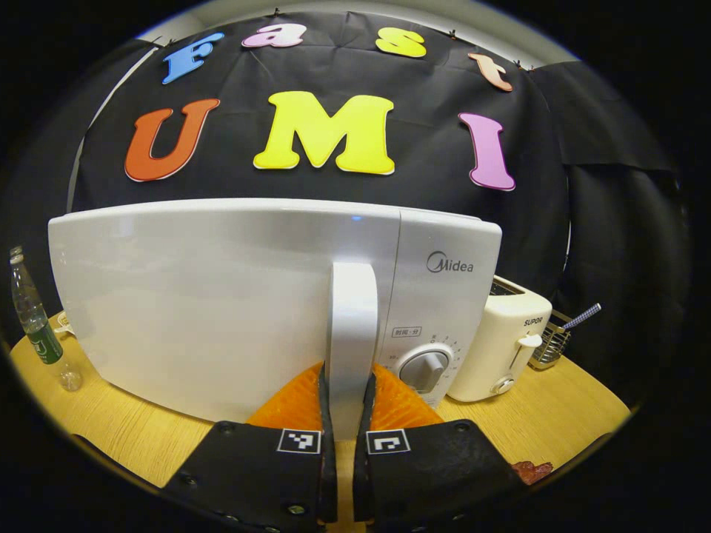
deeper of the cream toaster at (502,340) and the white microwave oven at (224,296): the cream toaster
the spot at (524,266) distance from lens: 580 millimeters
the spot at (304,214) vs the spot at (506,356) farther: the spot at (506,356)
more remote of the spot at (538,338) and the spot at (221,284): the spot at (538,338)
the spot at (159,345) z distance from camera: 113 millimeters
the spot at (405,303) depth value: 122 millimeters
